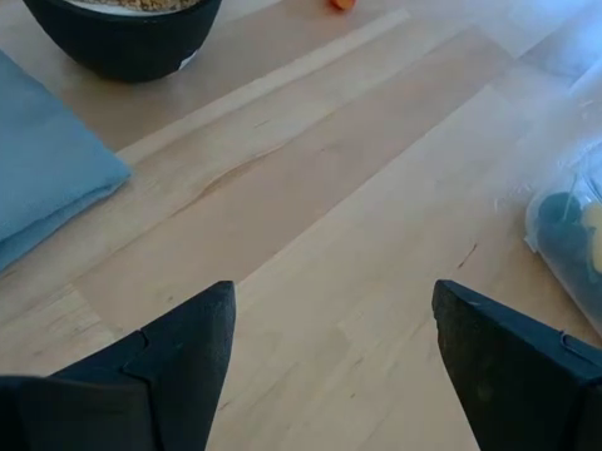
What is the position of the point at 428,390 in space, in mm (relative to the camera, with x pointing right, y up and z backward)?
(67, -87, -213)

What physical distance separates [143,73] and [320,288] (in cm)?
15.3

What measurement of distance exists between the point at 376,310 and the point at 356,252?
0.034 m

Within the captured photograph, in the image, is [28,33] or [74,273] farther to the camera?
[28,33]

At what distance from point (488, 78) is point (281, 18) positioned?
0.180m

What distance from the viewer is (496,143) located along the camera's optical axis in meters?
0.314

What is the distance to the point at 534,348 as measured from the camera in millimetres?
66

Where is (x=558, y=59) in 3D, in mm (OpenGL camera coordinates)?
(244, 158, -392)

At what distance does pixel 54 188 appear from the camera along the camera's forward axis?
0.183 m

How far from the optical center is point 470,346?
0.084m

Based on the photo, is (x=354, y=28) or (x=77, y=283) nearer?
(x=77, y=283)

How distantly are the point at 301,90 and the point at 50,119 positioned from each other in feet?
0.501

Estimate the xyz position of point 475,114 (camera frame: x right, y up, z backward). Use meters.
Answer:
(0.136, 0.087, -0.321)

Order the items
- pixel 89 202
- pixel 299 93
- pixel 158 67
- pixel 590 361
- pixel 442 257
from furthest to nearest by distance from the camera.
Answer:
1. pixel 299 93
2. pixel 442 257
3. pixel 158 67
4. pixel 89 202
5. pixel 590 361

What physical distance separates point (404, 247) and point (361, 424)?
0.339 feet

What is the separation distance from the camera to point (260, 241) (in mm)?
220

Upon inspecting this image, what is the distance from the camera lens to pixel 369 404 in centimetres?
20.1

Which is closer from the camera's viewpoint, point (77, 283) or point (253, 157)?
point (77, 283)

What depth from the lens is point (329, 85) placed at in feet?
0.938

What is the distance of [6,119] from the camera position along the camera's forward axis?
0.188 metres

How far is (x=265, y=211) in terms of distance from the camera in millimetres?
229

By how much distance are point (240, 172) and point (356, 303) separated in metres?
0.099

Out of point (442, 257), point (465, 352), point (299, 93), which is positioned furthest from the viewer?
point (299, 93)
